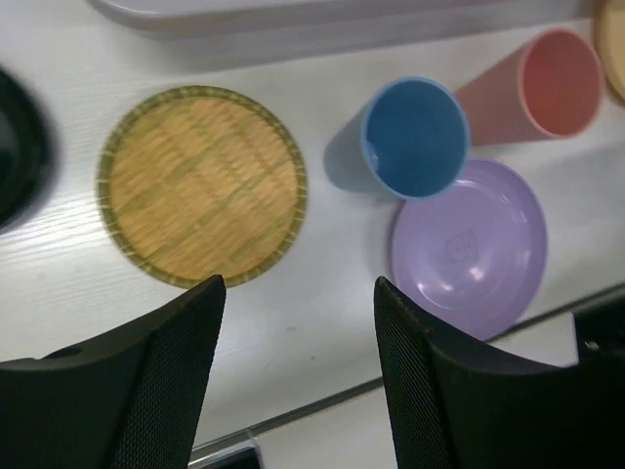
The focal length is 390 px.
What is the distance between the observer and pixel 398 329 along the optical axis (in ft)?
0.349

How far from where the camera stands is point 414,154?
33.7 centimetres

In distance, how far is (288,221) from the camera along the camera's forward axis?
1.180 ft

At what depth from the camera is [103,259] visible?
335mm

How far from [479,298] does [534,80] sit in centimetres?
23.6

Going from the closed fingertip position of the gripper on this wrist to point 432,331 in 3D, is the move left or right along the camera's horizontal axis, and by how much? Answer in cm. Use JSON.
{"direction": "right", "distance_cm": 3.4}

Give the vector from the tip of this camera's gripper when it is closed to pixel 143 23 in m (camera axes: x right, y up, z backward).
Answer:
(-0.101, 0.152, -0.090)

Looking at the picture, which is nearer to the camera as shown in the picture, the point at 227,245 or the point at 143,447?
the point at 143,447

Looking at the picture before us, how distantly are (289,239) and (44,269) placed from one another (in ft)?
0.692

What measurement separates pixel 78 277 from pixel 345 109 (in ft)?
0.960

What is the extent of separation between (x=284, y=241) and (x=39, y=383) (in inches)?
12.15

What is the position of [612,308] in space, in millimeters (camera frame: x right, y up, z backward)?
(388, -91, -490)

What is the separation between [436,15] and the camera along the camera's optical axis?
40.7 centimetres

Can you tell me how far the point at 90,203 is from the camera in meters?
0.329

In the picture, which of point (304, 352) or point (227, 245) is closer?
point (227, 245)

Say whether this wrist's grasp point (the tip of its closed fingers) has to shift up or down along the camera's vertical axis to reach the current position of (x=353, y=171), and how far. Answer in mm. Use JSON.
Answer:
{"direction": "up", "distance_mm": 73}

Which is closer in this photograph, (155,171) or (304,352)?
(155,171)

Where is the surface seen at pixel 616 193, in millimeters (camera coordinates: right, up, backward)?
(396, 57, -493)

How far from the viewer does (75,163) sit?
324 millimetres

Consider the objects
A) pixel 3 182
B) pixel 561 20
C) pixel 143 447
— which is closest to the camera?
pixel 143 447

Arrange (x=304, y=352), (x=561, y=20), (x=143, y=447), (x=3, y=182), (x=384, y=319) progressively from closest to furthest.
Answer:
(x=143, y=447) → (x=384, y=319) → (x=3, y=182) → (x=304, y=352) → (x=561, y=20)

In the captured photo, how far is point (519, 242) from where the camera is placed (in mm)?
456

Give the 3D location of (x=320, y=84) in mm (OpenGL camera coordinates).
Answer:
(8, 152, -378)

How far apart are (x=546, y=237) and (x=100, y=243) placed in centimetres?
47.5

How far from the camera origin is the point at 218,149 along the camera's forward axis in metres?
0.347

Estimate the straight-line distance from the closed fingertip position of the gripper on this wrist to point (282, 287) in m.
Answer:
0.235

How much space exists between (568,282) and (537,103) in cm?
24.7
